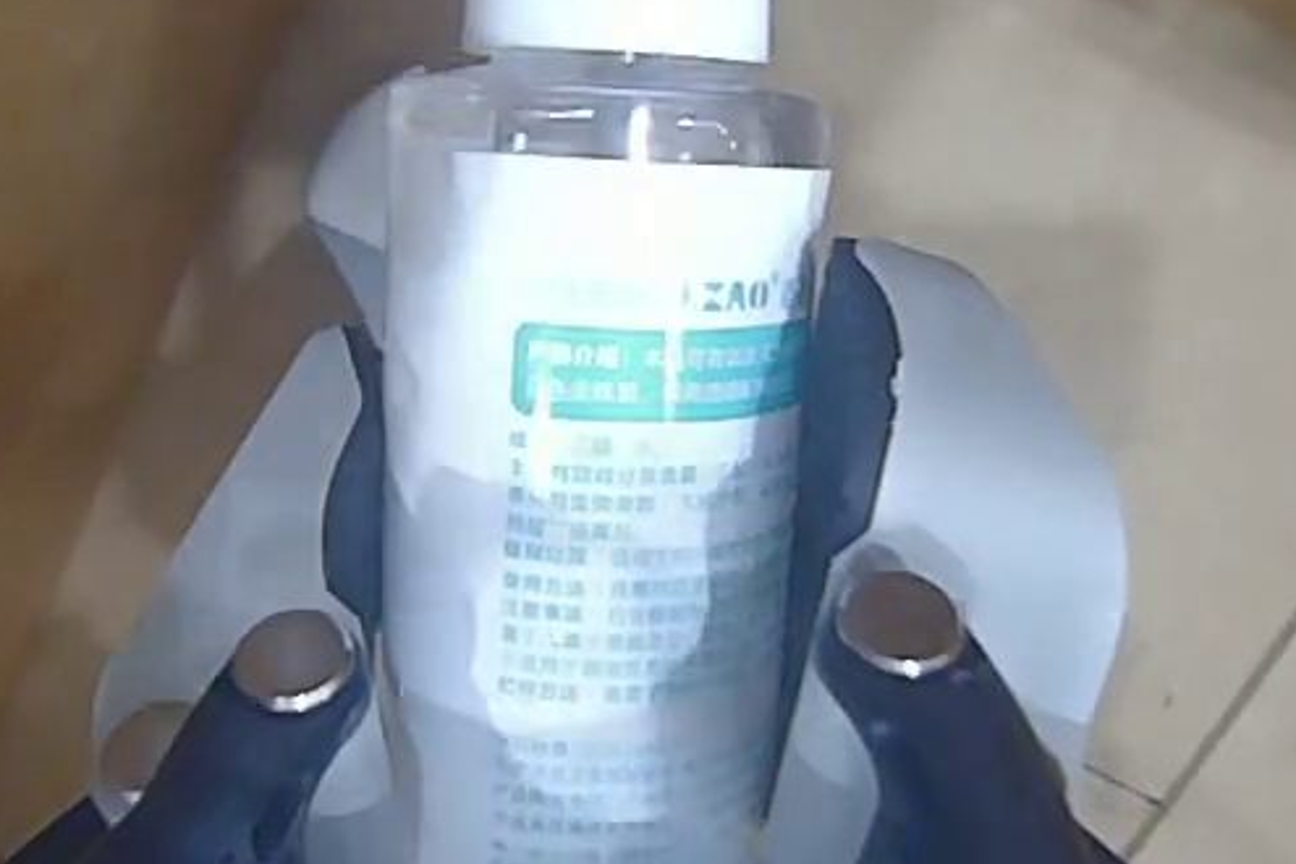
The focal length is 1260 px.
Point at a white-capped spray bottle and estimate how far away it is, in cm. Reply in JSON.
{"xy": [603, 197], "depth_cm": 10.3}
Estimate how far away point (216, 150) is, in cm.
18.6
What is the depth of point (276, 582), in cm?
10.0
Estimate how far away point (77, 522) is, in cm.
20.7
